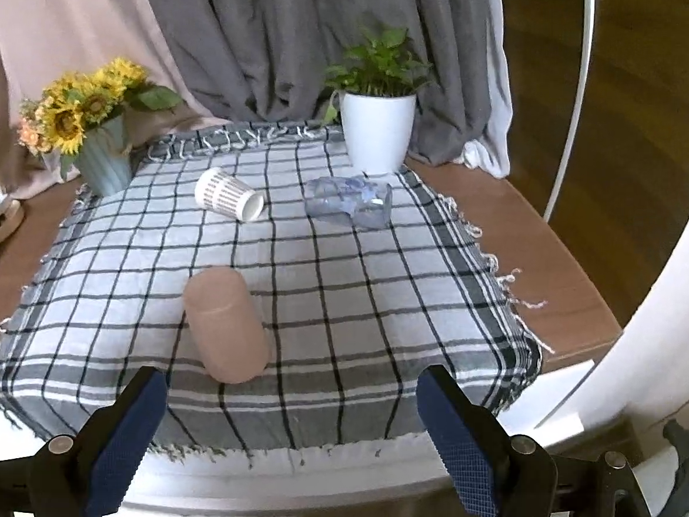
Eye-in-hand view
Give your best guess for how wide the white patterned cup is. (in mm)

~62 millimeters

